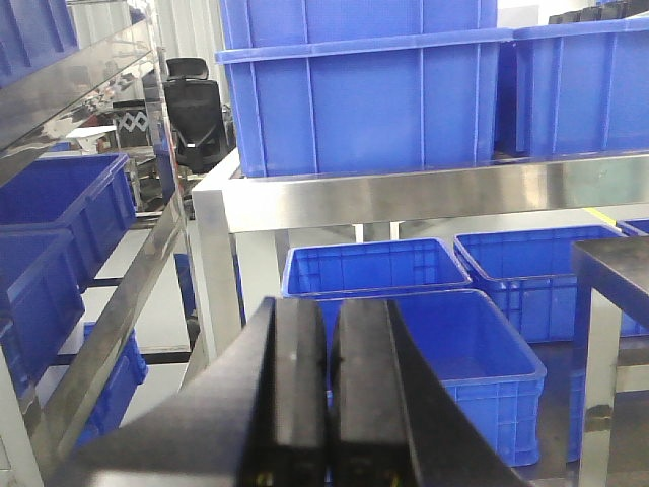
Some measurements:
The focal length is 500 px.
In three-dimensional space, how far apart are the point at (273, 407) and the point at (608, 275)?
Close to 21.6 in.
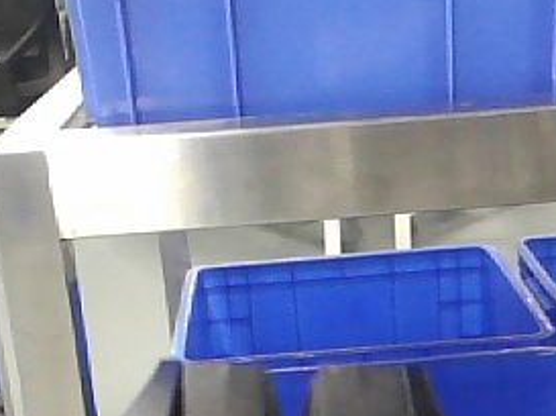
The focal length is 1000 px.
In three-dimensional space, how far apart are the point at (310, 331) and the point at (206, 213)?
Close to 31.4 in.
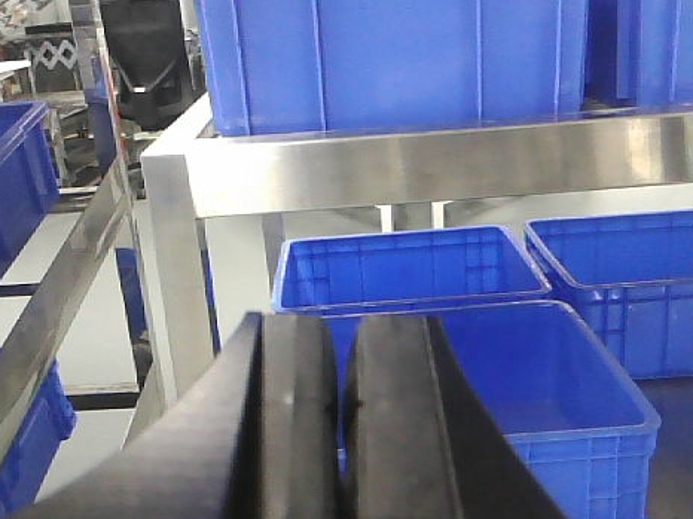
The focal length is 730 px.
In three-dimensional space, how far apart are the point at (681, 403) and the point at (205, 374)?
Close to 44.7 in.
